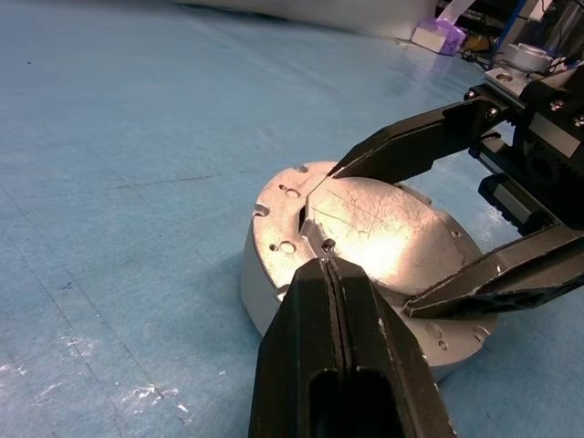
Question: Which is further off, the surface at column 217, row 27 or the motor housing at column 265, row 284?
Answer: the surface at column 217, row 27

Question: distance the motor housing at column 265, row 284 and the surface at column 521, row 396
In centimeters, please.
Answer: 11.8 cm

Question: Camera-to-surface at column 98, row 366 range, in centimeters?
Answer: 10.5 cm

